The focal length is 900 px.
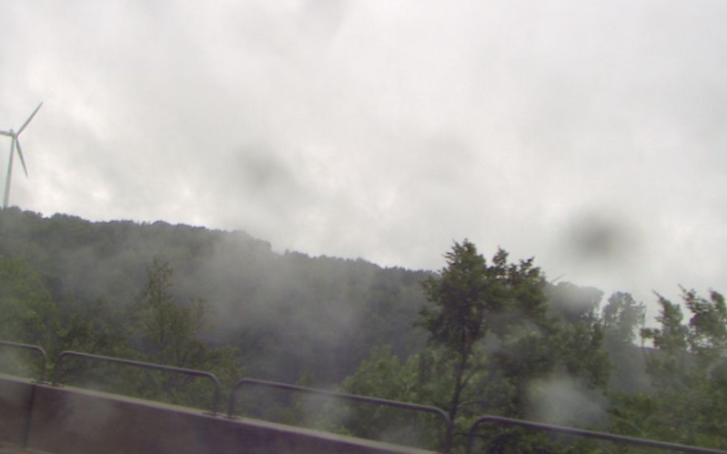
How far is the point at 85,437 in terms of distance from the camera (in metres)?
9.28

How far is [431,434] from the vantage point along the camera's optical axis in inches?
837

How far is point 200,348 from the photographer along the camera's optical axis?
2287 cm

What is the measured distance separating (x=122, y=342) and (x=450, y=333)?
8.05 metres

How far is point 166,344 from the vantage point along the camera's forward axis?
2354 centimetres

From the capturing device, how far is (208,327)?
24.4 meters

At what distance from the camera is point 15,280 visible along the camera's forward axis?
31.3 metres

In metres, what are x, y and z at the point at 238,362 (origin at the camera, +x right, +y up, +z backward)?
(-3.52, -3.64, -24.75)

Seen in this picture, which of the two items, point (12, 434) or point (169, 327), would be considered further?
point (169, 327)

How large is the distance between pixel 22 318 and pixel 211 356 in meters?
10.7

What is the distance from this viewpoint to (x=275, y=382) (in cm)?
849

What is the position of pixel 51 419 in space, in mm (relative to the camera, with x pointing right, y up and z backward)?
(-3446, -2019, -9508)

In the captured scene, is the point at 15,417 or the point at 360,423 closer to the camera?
the point at 15,417

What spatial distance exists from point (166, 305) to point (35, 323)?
9.42m

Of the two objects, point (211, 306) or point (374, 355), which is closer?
point (374, 355)

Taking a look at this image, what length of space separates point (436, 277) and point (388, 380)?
5.77m

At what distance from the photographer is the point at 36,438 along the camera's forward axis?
9573 mm

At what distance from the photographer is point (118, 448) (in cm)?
902

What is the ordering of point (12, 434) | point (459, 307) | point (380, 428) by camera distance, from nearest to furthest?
1. point (12, 434)
2. point (459, 307)
3. point (380, 428)

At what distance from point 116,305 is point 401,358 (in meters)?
6.35

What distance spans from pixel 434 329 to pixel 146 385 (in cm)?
1001

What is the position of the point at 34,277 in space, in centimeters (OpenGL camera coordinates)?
(-1197, -174, -3192)

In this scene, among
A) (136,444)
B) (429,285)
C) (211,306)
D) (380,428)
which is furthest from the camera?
(211,306)
